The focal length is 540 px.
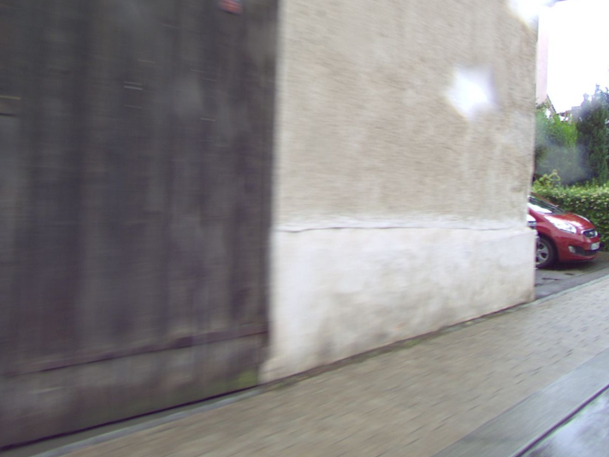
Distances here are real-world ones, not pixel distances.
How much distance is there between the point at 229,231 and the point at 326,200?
1.04 m

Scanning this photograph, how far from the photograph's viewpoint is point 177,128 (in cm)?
344

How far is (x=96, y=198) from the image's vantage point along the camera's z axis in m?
3.12

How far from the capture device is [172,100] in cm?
339

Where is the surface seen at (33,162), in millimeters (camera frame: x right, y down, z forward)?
(-1472, -345, 2815)

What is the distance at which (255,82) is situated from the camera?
3.85 m

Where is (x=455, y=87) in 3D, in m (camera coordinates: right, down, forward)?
(1.57, -1.43, 5.75)

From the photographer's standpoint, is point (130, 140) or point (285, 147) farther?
point (285, 147)

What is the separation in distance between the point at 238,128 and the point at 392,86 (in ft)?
6.20

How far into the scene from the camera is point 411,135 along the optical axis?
5.22 m

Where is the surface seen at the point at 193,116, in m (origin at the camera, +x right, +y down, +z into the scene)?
(-0.74, -0.71, 3.51)

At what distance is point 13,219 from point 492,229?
524cm

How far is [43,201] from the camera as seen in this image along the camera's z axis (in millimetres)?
2910

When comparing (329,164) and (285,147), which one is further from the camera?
(329,164)

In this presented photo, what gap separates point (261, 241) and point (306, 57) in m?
1.46

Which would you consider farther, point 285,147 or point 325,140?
point 325,140

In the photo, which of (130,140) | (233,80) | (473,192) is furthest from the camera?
(473,192)

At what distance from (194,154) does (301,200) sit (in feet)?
3.42

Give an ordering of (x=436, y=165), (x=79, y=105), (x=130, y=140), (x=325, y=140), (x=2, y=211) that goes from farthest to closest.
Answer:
(x=436, y=165) > (x=325, y=140) > (x=130, y=140) > (x=79, y=105) > (x=2, y=211)

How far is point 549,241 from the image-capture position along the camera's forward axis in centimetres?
1095

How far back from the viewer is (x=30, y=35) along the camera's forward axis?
2748 millimetres

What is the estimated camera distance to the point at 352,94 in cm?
462

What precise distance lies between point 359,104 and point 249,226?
5.12ft
